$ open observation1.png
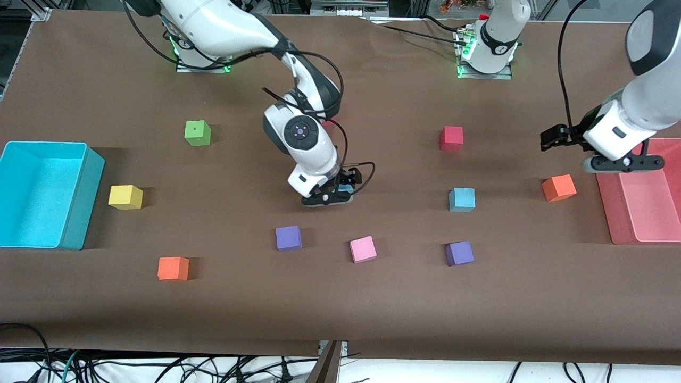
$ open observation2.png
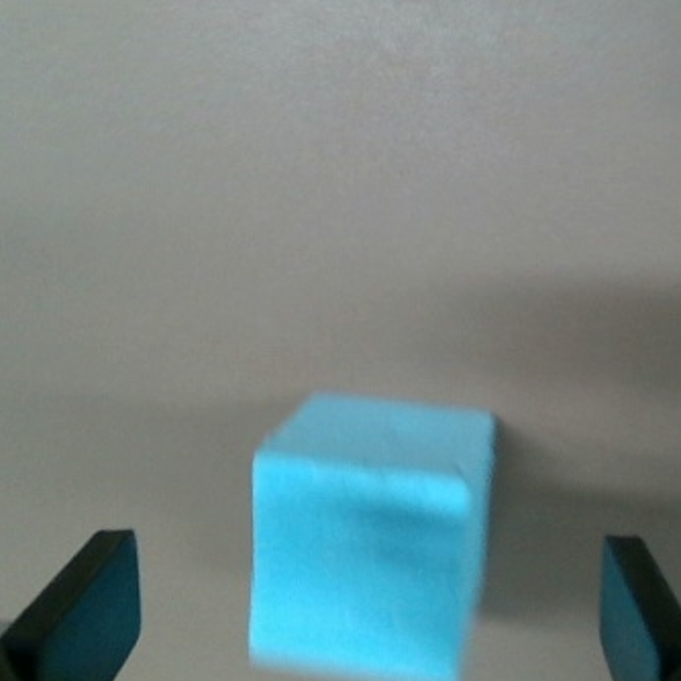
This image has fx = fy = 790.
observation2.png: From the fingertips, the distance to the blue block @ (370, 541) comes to 5cm.
